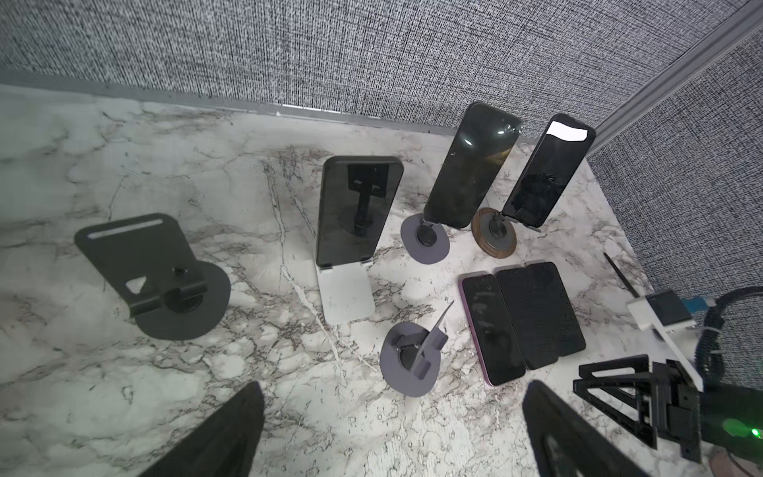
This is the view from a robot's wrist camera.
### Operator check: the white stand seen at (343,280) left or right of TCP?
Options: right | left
left

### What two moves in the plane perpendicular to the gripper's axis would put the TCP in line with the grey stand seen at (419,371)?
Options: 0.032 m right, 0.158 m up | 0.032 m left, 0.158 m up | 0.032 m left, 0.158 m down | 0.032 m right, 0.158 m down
0.032 m right, 0.158 m down

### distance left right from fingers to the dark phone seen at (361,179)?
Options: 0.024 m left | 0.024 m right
0.024 m left

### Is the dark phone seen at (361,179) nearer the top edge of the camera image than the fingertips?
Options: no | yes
yes

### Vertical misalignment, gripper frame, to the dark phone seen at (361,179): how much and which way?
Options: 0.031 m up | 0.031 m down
0.031 m up

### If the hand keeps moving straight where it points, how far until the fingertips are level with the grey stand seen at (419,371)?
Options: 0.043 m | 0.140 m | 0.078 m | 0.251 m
0.140 m

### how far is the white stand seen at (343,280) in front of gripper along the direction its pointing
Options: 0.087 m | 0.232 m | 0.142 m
0.232 m

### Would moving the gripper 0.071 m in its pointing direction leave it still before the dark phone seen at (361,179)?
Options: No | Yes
Yes

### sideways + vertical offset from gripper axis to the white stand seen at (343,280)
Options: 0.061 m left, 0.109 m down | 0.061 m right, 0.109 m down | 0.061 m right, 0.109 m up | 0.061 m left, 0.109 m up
0.061 m left, 0.109 m down

